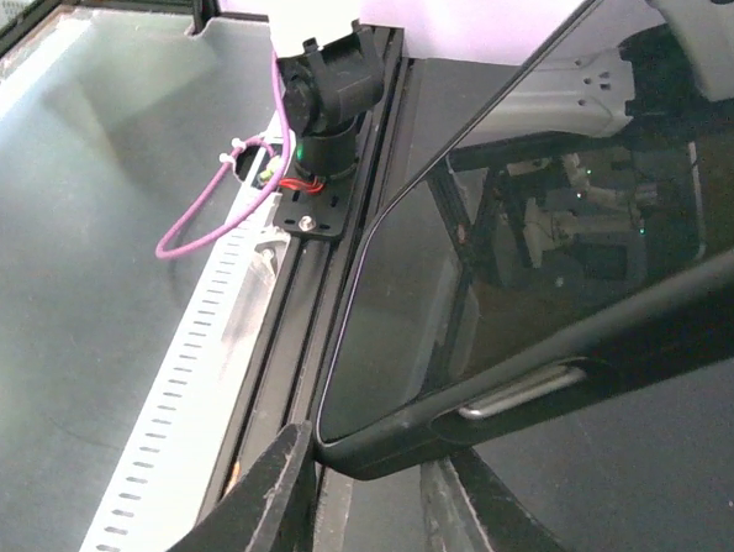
distance camera to pixel (279, 334)	41.5 centimetres
measured depth of pixel (523, 501)	33.9 centimetres
pixel (201, 88) z distance from camera	61.9 centimetres
distance from camera to pixel (252, 313)	42.5 centimetres
pixel (225, 264) depth estimate	45.5 centimetres
farther object (pixel (67, 137) | pixel (257, 434))	pixel (67, 137)
true distance pixel (67, 137) to pixel (252, 313)	35.1 centimetres
